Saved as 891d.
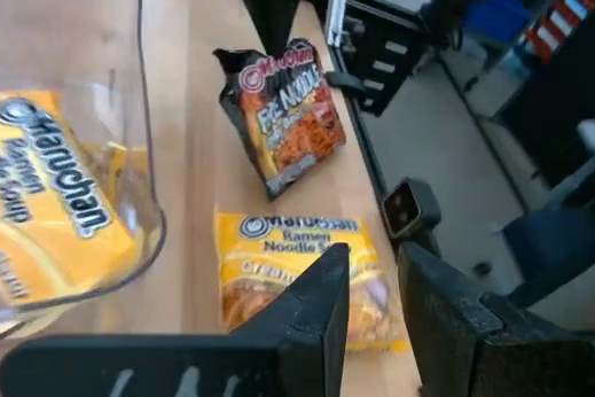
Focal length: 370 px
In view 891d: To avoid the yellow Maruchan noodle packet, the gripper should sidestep right.
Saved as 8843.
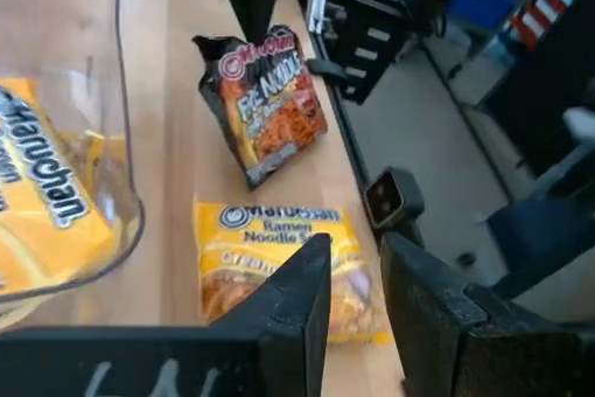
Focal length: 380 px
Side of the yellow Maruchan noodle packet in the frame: left.
